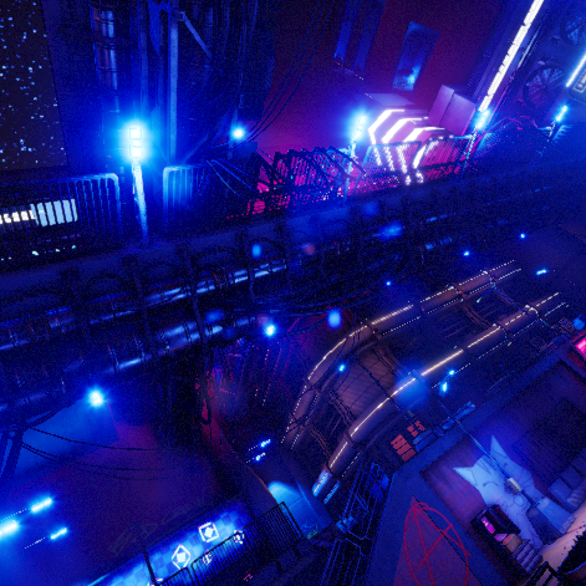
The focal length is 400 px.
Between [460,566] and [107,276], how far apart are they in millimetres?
14356

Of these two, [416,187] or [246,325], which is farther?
[416,187]

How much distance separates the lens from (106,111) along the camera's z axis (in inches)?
520

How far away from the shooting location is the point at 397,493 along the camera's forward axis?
14579mm

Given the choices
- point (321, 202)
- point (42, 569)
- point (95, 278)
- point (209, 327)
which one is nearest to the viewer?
point (95, 278)

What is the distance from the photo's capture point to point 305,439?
3363 cm

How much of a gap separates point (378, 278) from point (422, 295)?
19069mm

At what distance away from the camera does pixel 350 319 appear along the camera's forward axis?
29.0 meters

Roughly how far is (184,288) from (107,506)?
19.5 metres

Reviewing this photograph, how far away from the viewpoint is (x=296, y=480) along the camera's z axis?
33.0 metres

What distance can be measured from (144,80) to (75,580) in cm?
2478

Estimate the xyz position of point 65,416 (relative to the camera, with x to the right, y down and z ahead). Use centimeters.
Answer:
(-1567, 844, 2757)

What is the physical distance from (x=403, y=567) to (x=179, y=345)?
10.0 meters

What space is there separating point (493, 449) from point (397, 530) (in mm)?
6120

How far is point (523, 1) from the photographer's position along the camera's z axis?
118 ft

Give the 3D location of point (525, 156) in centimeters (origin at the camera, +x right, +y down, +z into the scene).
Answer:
(1285, -758, 2186)

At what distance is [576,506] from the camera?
15.3 metres

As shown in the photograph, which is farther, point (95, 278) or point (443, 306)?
point (443, 306)

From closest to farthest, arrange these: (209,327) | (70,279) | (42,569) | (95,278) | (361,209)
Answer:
(70,279) → (95,278) → (209,327) → (361,209) → (42,569)

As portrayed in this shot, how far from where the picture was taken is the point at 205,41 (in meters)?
10.1

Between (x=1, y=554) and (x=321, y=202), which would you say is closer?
(x=321, y=202)

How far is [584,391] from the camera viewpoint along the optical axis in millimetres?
20678

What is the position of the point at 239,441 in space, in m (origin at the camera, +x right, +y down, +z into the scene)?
(-4.64, 12.75, 34.82)
